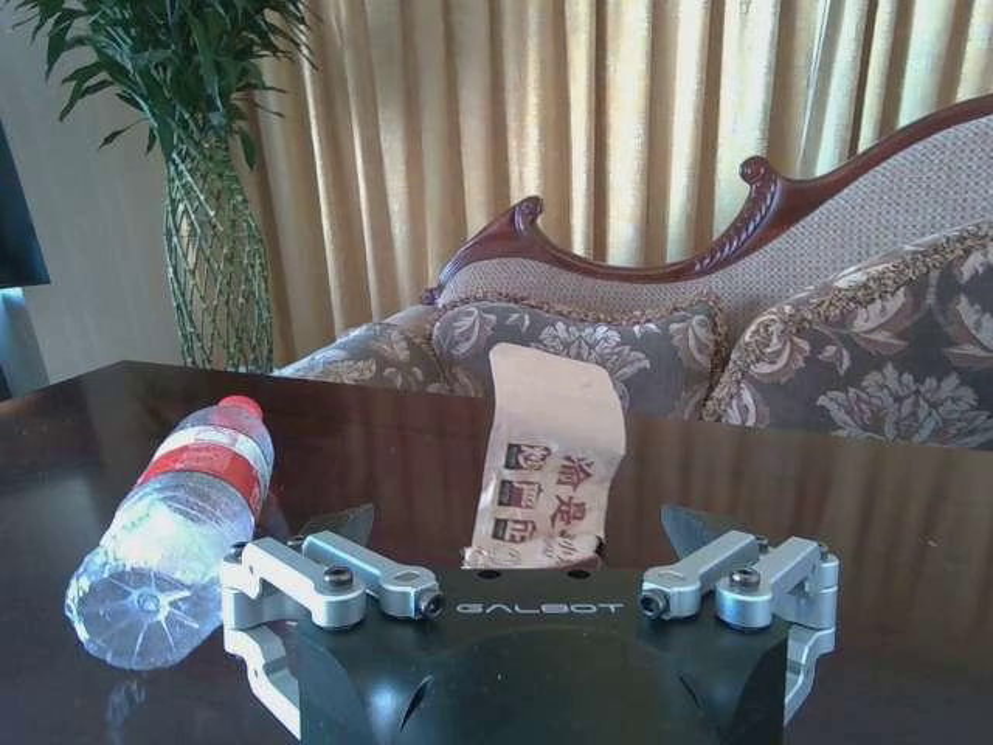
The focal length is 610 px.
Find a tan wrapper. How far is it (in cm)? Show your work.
Location: (556, 435)
Endpoints: (486, 455), (614, 472)
Span in the image = sqrt((614 - 486)^2 + (472 - 455)^2) = 129 px
Real span: about 6.1 cm
Distance = focal length * real span / span in the image = 610 * 6.1 / 129 = 28.8 cm
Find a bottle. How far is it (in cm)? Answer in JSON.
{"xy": [143, 598], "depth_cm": 23.2}
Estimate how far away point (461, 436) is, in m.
0.438
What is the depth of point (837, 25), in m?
1.673
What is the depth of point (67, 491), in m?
0.402
